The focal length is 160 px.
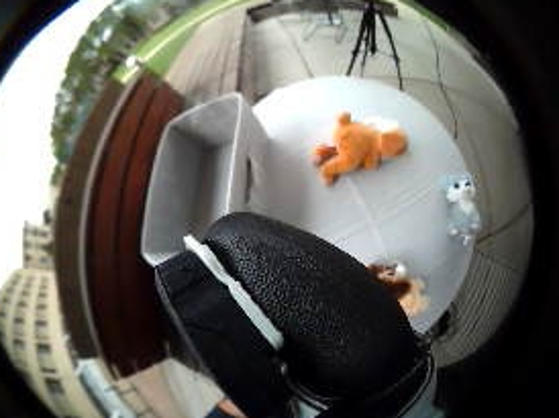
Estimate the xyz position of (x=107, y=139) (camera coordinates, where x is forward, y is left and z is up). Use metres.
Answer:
(0.536, 1.055, 0.436)

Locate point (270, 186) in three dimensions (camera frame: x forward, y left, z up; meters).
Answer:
(0.367, 0.020, 0.052)

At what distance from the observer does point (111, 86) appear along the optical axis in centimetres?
56.1

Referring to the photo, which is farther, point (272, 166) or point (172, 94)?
point (172, 94)

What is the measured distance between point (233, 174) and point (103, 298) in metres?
1.116

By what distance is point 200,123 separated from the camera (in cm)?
33.4

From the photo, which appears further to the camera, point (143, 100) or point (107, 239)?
point (143, 100)

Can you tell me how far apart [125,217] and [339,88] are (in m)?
1.233

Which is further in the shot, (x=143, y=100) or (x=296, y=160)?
(x=143, y=100)

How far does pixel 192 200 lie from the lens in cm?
40.2

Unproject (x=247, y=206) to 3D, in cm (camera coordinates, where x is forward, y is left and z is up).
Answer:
(27.1, 5.4, 0.3)

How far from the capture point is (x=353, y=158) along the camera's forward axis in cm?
28.0

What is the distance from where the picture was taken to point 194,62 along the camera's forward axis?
4.423 ft

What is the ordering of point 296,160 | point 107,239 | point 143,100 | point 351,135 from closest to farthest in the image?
point 351,135 → point 296,160 → point 107,239 → point 143,100

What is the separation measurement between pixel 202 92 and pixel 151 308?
1839 mm

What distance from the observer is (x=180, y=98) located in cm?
108.3

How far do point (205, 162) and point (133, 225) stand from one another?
0.794 meters

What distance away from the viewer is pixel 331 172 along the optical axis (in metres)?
0.313

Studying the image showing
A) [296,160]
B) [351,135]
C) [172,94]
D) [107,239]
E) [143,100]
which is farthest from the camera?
[172,94]

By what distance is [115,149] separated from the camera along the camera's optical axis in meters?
0.597

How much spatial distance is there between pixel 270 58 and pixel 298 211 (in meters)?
2.165

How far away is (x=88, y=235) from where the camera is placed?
45.0 centimetres

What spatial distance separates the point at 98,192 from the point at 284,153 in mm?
1051
